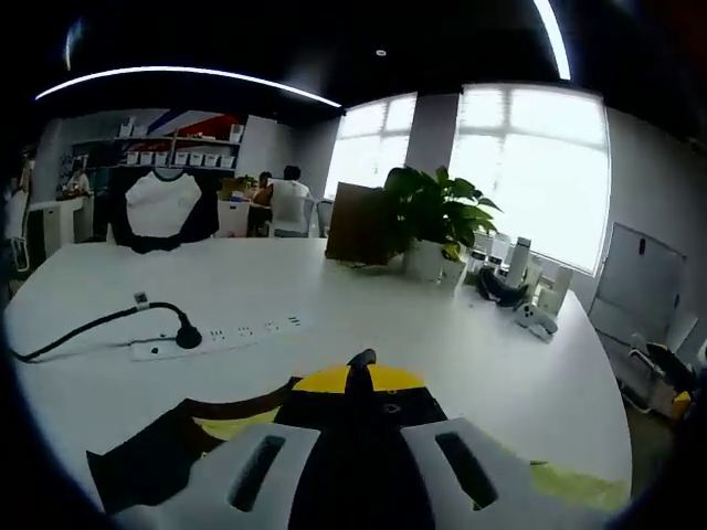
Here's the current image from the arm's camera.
nearer the camera, the power strip at <215, 337> or the spot at <445, 189>:
the power strip at <215, 337>
nearer the camera, the spot at <335, 229> or the spot at <295, 189>:
the spot at <335, 229>
nearer the camera, the spot at <383, 130> or the spot at <375, 339>:
the spot at <375, 339>
nearer the camera, the spot at <241, 173> or the spot at <276, 222>:
the spot at <276, 222>
Euclidean distance the power strip at <215, 337> to the spot at <276, 222>:
2.4 m
the spot at <241, 173> distance from the spot at <383, 130>:
2.9 m
the spot at <295, 189> distance from the spot at <445, 189>:
2.1 m
measured distance the spot at <335, 229> to the spot at <375, 339>:
0.5 m
